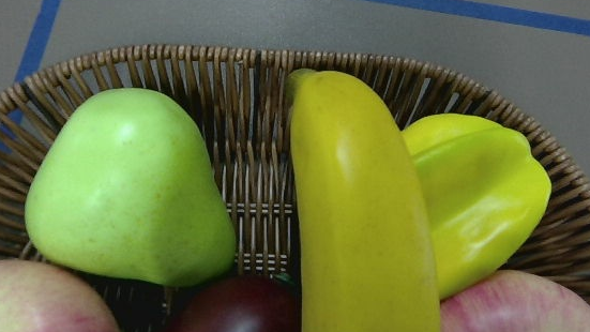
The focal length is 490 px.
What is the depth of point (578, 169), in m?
0.221
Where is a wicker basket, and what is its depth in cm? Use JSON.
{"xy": [230, 89], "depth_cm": 23.0}
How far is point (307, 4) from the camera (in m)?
0.278
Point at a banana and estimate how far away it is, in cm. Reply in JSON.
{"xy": [368, 275], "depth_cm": 13.5}
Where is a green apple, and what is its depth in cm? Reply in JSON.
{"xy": [125, 204], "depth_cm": 17.6}
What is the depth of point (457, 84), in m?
0.226
